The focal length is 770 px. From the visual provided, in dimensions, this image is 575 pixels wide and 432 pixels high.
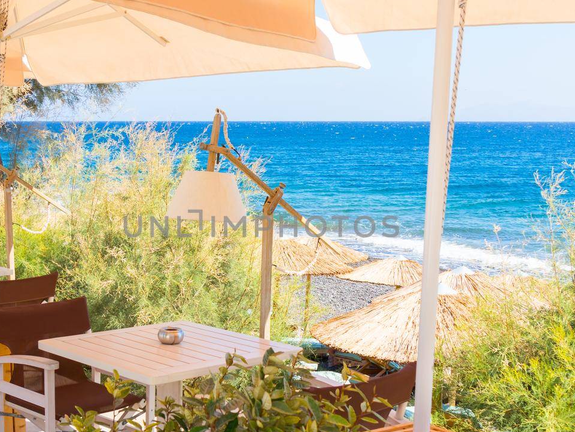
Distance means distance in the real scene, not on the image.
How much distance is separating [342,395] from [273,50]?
2.72 m

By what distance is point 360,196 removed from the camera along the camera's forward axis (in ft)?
114

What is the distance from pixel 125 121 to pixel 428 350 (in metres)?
45.4

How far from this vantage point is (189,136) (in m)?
43.3

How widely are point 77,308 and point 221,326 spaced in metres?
2.60

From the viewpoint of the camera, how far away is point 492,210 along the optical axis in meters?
29.9

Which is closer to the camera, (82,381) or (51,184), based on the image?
(82,381)

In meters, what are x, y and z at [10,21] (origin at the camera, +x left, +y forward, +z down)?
(1.72, 4.72, -1.21)

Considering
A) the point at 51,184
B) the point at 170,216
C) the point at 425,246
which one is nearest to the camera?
the point at 425,246

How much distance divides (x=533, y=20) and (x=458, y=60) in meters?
1.56

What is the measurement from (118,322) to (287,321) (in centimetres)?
172

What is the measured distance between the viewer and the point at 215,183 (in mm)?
3515

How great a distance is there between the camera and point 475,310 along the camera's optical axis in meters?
4.68

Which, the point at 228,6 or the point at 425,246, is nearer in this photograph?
the point at 425,246

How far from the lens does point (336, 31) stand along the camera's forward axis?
371 centimetres

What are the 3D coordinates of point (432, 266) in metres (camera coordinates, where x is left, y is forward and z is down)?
(-0.40, 2.11, 0.14)

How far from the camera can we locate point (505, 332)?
429 centimetres

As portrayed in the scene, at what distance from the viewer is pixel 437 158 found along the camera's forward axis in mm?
2087

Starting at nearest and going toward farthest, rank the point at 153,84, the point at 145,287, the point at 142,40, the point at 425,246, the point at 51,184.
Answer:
the point at 425,246 < the point at 142,40 < the point at 145,287 < the point at 51,184 < the point at 153,84

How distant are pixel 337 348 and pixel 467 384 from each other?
8.00ft

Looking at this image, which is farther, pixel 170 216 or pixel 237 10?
pixel 170 216

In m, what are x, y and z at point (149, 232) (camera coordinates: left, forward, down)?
(1.22, 6.72, 0.14)

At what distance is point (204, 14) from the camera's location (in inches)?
102
